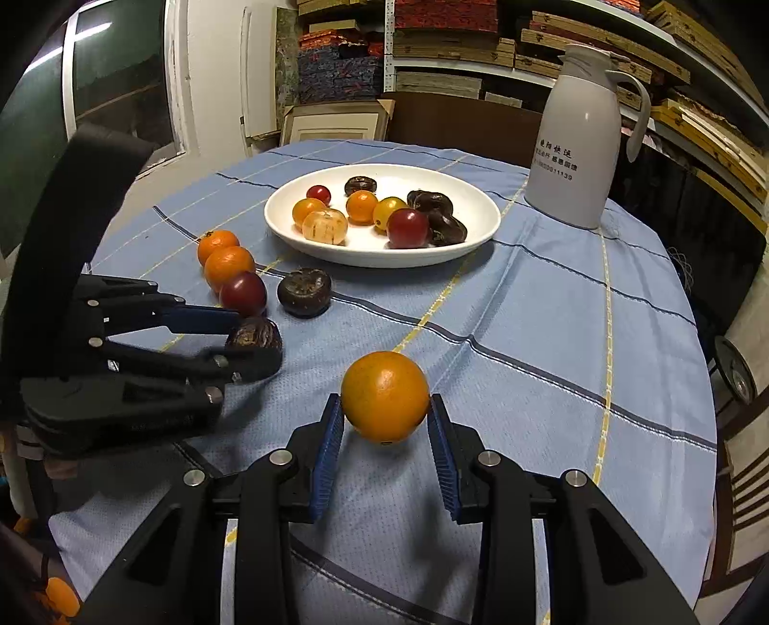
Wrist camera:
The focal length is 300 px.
Estimate the orange tomato @ (384,394)'s real width, not how big it looks in the image.
3.4 cm
please estimate depth for the orange tomato @ (384,394)
10.2 cm
Say the depth of the white jug @ (576,159).
30.0 cm
